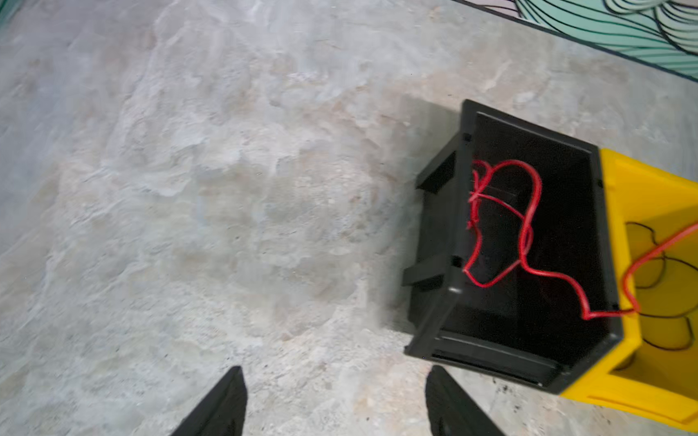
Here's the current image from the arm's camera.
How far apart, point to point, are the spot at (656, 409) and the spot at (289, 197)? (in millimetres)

I'd say 324 mm.

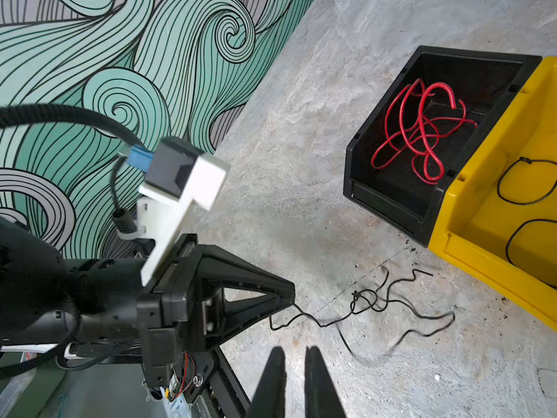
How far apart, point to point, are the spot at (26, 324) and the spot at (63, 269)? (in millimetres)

I'd say 33 mm.

